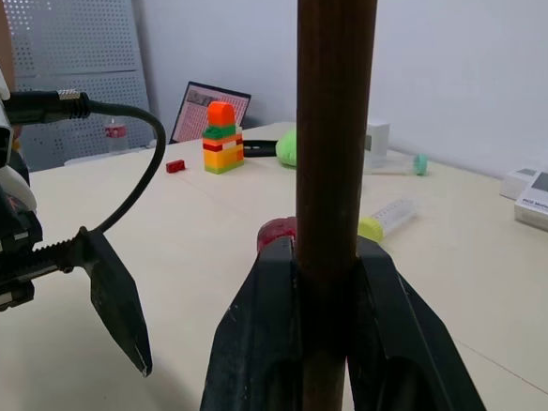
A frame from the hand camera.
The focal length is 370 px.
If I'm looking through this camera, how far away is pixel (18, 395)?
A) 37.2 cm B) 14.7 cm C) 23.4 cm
C)
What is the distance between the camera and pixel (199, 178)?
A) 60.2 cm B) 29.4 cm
A)
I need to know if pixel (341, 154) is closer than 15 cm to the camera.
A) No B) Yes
B)
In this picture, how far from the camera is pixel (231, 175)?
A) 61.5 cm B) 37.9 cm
A)
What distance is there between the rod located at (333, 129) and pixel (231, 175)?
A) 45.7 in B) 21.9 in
B)
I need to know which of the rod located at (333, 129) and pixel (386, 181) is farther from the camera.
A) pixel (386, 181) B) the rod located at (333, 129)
A)
